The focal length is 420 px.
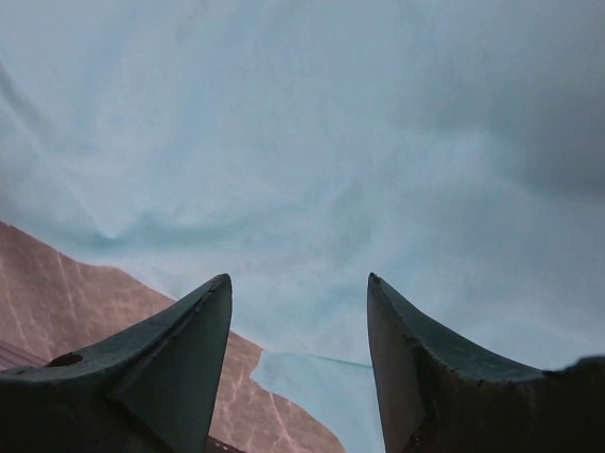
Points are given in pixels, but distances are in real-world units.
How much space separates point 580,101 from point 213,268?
0.24 meters

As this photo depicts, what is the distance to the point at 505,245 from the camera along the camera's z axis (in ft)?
0.64

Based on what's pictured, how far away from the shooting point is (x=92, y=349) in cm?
8.4

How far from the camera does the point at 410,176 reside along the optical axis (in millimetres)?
204

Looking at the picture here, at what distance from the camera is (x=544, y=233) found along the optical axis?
0.18 metres

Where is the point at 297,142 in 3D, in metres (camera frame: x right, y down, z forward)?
(-0.003, -0.046, 0.228)

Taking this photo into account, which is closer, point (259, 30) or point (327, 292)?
point (259, 30)

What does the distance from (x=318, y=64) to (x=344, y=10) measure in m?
0.03

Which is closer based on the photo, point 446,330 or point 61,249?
point 446,330

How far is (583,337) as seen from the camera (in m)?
0.20

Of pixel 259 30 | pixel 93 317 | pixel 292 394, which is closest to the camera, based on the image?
pixel 259 30

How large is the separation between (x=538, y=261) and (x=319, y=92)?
132mm

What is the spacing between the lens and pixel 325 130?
8.51 inches

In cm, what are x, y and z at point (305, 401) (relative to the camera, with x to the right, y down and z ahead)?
(0.3, 14.0, 33.3)

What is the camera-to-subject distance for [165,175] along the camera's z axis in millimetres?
293

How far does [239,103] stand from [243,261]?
108 millimetres

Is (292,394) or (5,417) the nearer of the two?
(5,417)

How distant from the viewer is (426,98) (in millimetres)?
184

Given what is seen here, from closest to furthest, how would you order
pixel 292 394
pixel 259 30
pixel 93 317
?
1. pixel 259 30
2. pixel 292 394
3. pixel 93 317

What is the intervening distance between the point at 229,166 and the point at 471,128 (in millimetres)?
142

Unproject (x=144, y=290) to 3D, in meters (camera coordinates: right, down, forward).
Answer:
(-0.143, 0.058, 0.381)

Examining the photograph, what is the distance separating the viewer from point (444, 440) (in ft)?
0.20

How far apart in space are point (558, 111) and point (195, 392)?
0.16 metres
